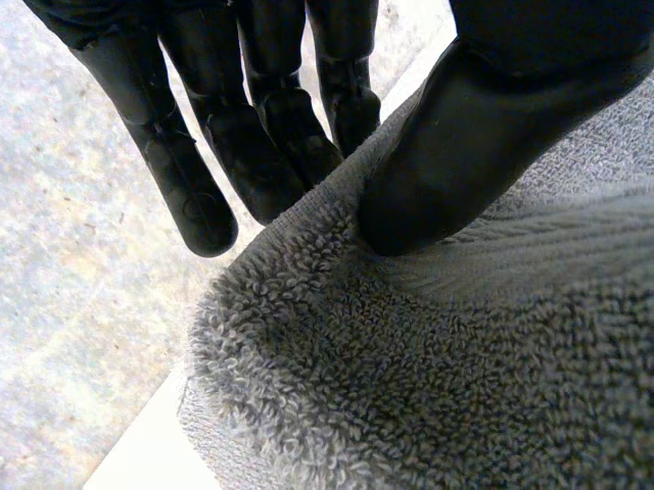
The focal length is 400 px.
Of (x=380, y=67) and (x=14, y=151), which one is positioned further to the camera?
(x=380, y=67)

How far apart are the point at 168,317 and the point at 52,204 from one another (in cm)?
16.8

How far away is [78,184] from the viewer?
0.41 metres

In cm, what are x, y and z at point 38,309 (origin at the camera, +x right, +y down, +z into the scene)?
(-29.5, 6.3, 40.4)

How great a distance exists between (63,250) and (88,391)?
0.15m

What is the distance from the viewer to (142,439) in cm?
38.8

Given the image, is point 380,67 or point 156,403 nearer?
point 156,403

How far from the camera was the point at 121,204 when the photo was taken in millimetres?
434

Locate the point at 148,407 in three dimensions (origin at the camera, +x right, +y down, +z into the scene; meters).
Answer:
(-0.196, 0.175, 0.436)

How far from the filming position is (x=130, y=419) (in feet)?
1.46

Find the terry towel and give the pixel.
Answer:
(429, 379)

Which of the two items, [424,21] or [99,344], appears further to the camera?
[424,21]

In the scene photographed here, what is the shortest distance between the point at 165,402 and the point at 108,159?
264 mm

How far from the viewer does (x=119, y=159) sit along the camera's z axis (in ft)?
1.42

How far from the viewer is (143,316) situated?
1.473 feet

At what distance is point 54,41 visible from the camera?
0.40 meters

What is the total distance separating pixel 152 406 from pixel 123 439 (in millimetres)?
50

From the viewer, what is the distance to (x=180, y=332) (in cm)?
46.7
